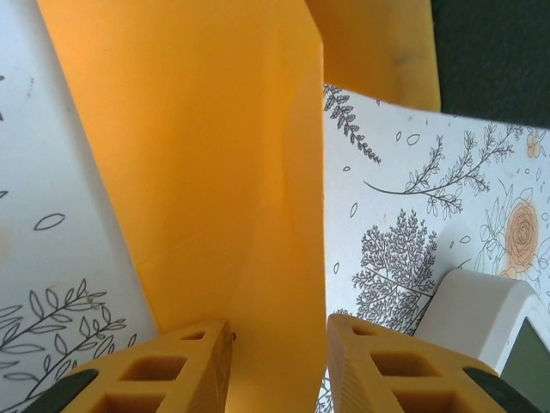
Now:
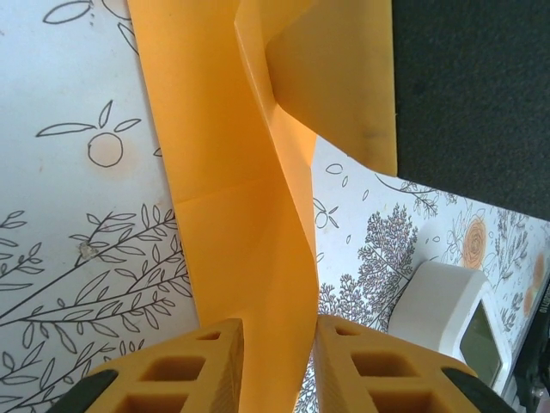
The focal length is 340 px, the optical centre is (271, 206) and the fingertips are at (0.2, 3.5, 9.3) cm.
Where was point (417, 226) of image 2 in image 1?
[434, 231]
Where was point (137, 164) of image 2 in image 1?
[9, 249]
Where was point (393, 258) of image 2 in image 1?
[405, 276]
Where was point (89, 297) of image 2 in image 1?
out of view
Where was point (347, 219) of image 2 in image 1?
[332, 244]
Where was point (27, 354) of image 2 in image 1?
out of view
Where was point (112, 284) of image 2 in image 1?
[3, 394]
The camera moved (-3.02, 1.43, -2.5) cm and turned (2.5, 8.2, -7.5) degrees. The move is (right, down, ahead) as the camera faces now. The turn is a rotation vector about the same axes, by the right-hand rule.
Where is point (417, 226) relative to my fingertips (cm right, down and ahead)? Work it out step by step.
In image 1: (434, 231)
Lens distortion: small
Without the rotation = (434, 231) rotated by (-2.5, -8.2, 7.5) degrees = (373, 261)
Parallax in x = 373 - 417 = -44 px
Pixels from centre = 373 - 271 = 102 px
Depth = (focal length · move right - pixels from centre · move ahead) / parallax = (340 · (-3.02) - 102 · (-2.5)) / (-44) = (-1026.8 - (-255)) / (-44) = -771.8 / (-44) = 17.5 cm
Right of the camera = (x - centre x) · depth / focal length = (417 - 271) · 17.5 / 340 = 7.5 cm
Down from the camera = (y - centre y) · depth / focal length = (226 - 206) · 17.5 / 340 = 1.0 cm
From the fingertips = (right, down, depth) - fingertips = (7.5, 1.0, 17.5) - (0.2, 3.5, 9.3) = (7.3, -2.5, 8.2) cm
Between the fingers? no
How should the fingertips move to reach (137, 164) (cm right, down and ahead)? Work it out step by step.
In image 1: (9, 249)
Lens distortion: small
Without the rotation = (9, 249) rotated by (-2.5, -8.2, 7.5) degrees = (-85, 228)
Parallax in x = -85 - 137 = -222 px
Pixels from centre = -85 - 271 = -356 px
Depth = (focal length · move right - pixels from centre · move ahead) / parallax = (340 · (-3.02) - (-356) · (-2.5)) / (-222) = (-1026.8 - 890) / (-222) = -1916.8 / (-222) = 8.6 cm
Right of the camera = (x - centre x) · depth / focal length = (137 - 271) · 8.6 / 340 = -3.4 cm
Down from the camera = (y - centre y) · depth / focal length = (164 - 206) · 8.6 / 340 = -1.1 cm
From the fingertips = (right, down, depth) - fingertips = (-3.4, -1.1, 8.6) - (0.2, 3.5, 9.3) = (-3.6, -4.6, -0.7) cm
Between the fingers? no
